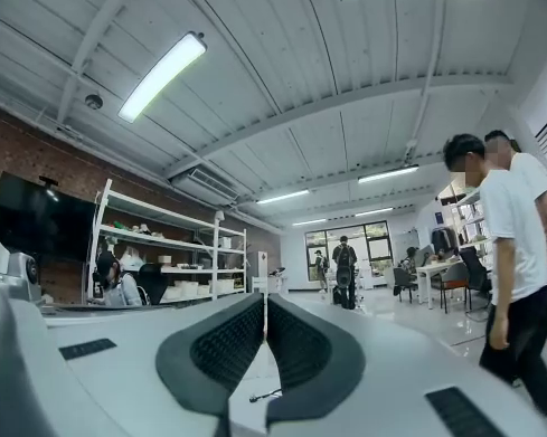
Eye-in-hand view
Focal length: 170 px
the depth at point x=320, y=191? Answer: ~4368 mm
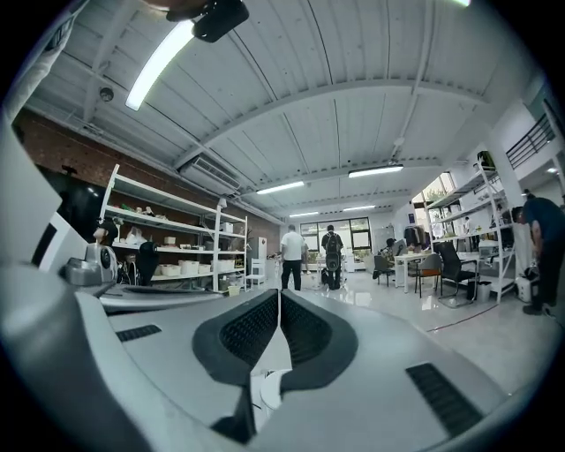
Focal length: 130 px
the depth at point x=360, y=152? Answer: ~2323 mm
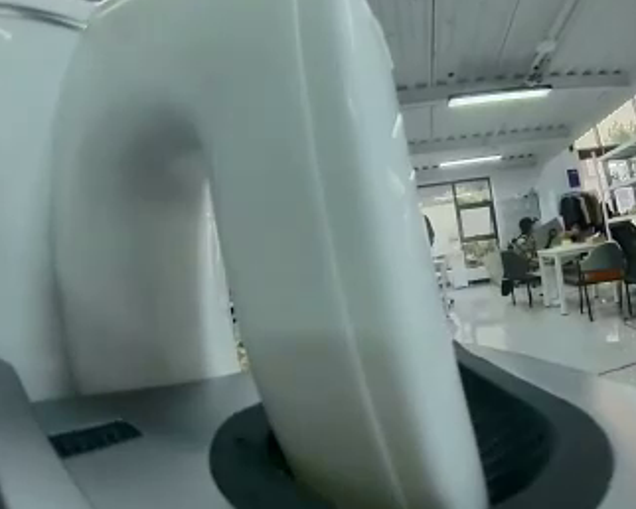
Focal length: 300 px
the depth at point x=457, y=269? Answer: ~4563 mm
